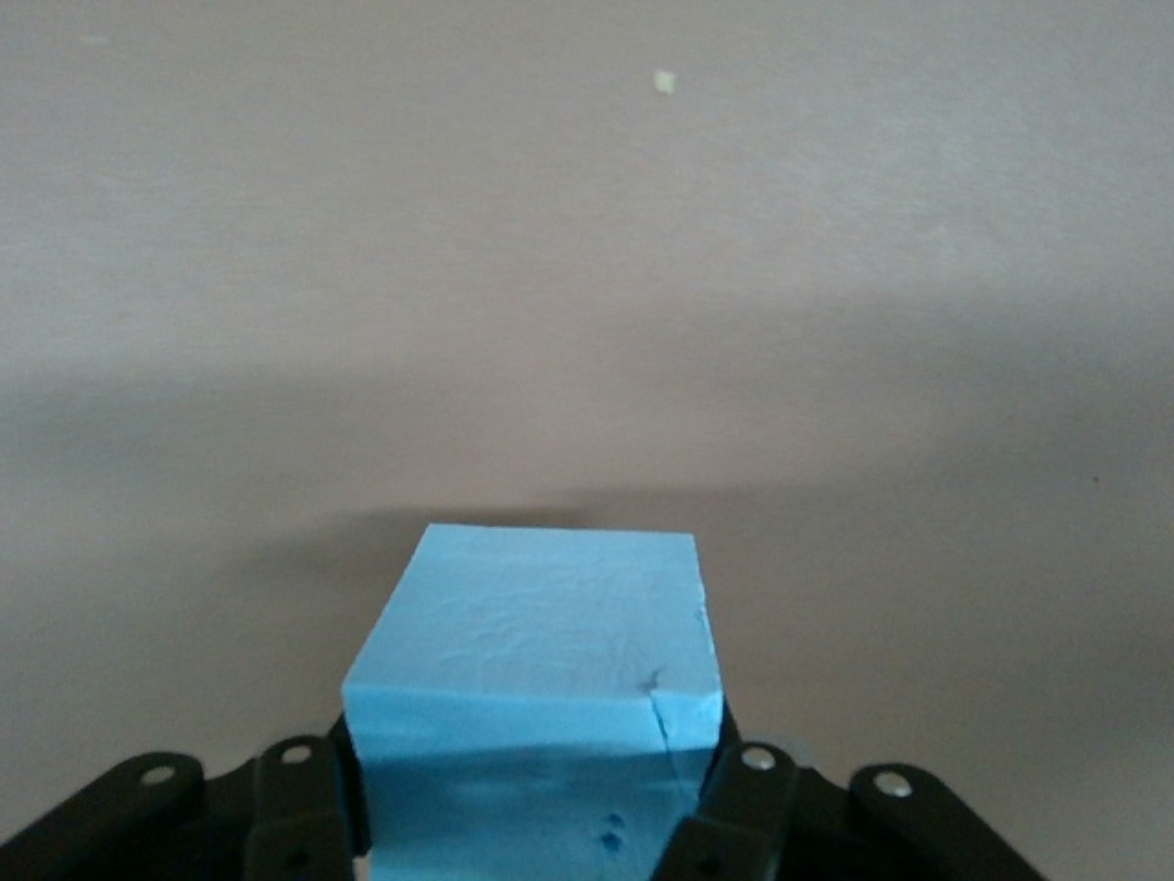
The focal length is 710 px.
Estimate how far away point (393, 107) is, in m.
0.181
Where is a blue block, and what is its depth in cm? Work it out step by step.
Location: (532, 689)
Edge pixels: (343, 702), (721, 702)
Span in the image = 721 − 343 = 378 px
Physical span ≈ 6.0 cm
Distance = focal length × physical span ÷ span in the image = 710 × 6.0 ÷ 378 = 11.3 cm
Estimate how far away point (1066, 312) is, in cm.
20.9
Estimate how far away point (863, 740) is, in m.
0.231
